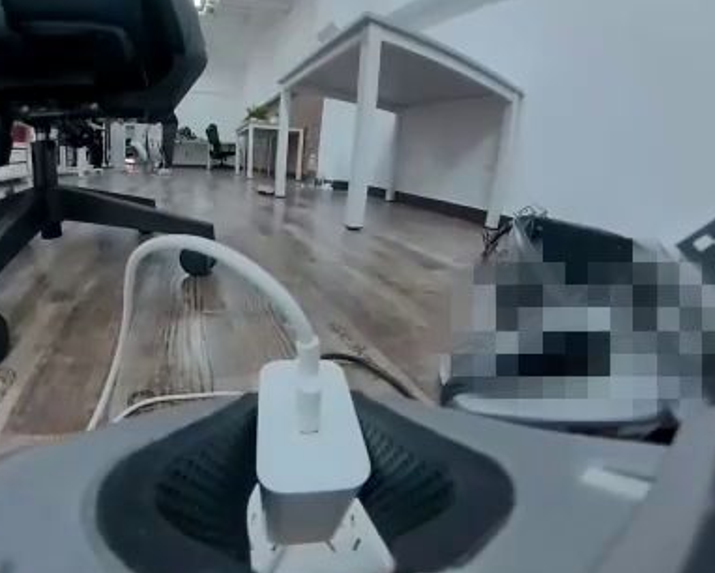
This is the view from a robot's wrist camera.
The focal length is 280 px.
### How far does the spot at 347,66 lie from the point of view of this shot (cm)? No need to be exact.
Roughly 105 cm.

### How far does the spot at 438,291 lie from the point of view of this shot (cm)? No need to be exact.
Roughly 57 cm.

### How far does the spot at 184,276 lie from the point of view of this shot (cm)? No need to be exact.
Roughly 45 cm.

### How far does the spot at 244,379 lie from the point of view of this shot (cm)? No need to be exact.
Roughly 26 cm.

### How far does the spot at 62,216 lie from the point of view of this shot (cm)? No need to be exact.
Roughly 32 cm.

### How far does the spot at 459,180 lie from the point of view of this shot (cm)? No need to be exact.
Roughly 167 cm.

